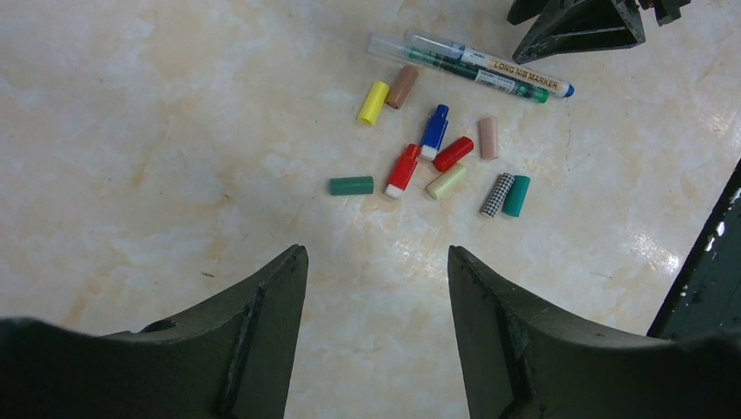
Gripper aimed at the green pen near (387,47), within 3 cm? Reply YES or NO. YES.
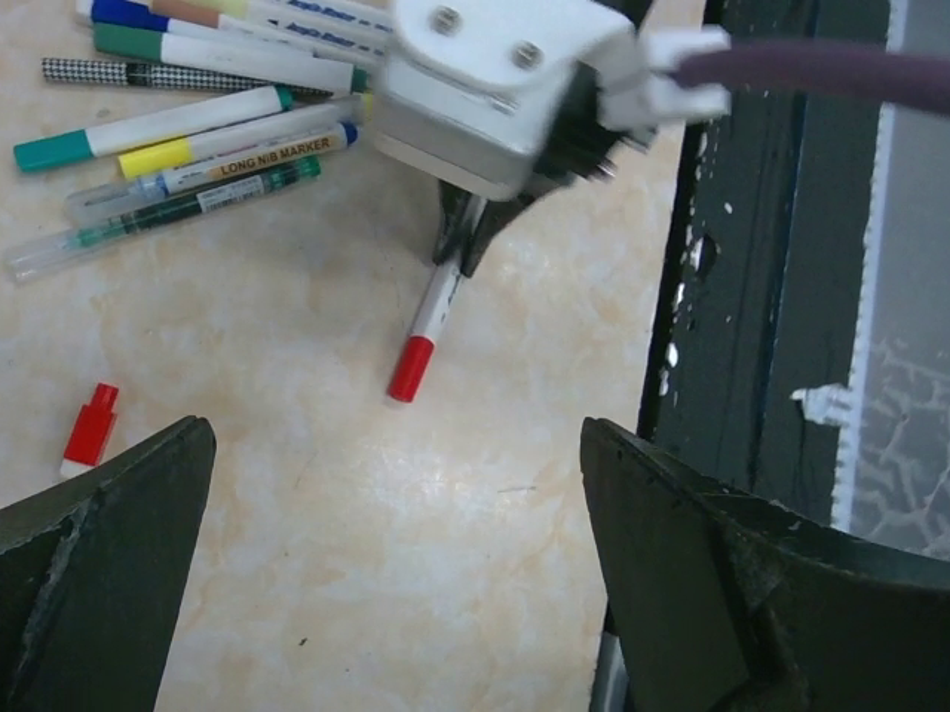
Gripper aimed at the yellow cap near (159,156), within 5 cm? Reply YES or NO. NO.
